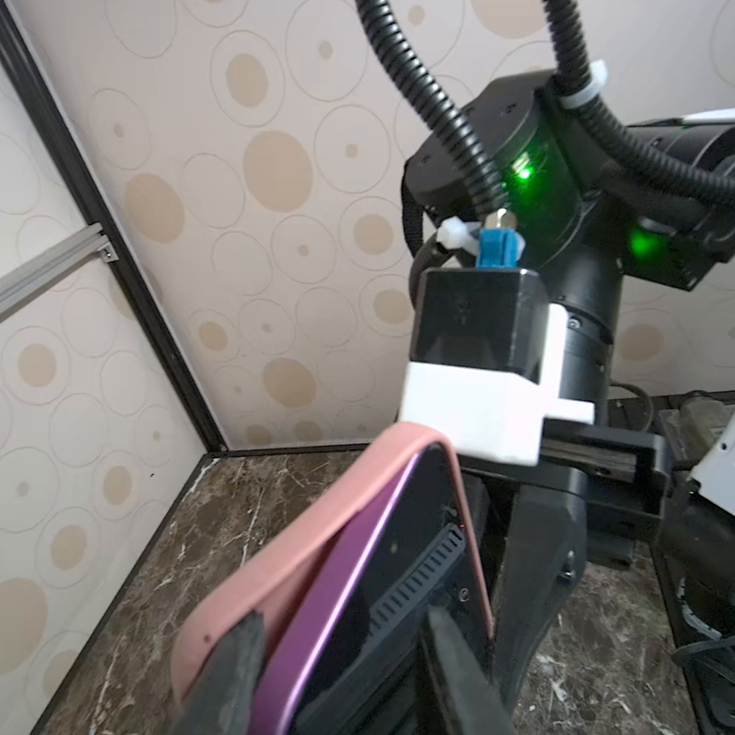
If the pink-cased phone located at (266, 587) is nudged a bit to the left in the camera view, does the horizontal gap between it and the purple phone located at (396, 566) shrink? no
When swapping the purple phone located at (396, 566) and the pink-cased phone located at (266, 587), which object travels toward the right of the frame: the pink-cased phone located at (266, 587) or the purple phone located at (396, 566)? the pink-cased phone
